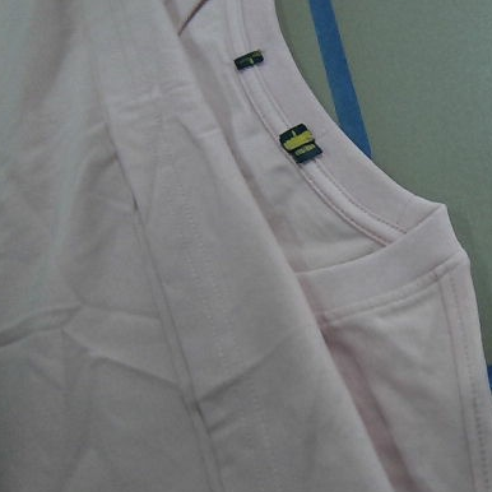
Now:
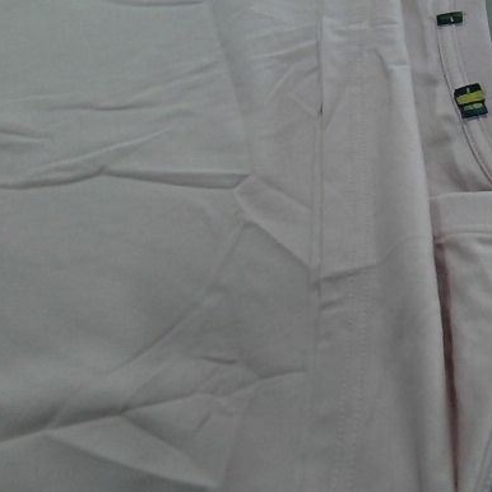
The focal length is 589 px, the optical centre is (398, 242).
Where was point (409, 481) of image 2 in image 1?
out of view
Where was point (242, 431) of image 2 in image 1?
out of view
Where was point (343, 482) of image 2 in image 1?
out of view
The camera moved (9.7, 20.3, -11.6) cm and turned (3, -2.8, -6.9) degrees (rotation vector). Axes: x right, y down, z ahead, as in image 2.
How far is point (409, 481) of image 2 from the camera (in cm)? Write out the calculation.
In image 1: out of view, so can't triangulate
Estimated depth ~ 19.2 cm
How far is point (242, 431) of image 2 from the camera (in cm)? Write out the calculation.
In image 1: out of view, so can't triangulate
Estimated depth ~ 21.9 cm
